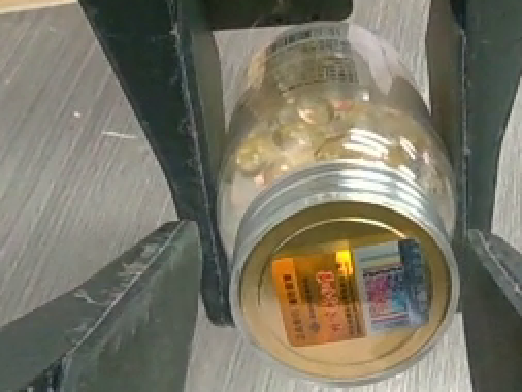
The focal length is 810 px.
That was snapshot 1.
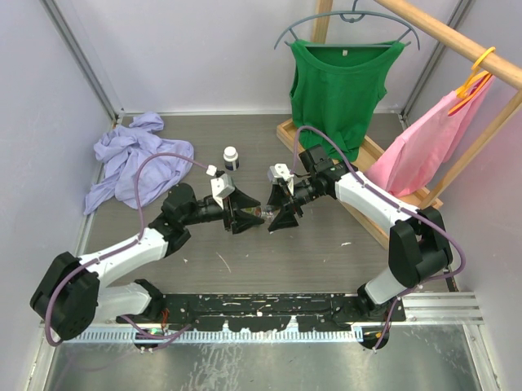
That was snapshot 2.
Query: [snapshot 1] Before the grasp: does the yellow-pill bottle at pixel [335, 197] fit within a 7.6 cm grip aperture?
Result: Yes
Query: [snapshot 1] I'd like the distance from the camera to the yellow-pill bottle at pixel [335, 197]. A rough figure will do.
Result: 13 cm
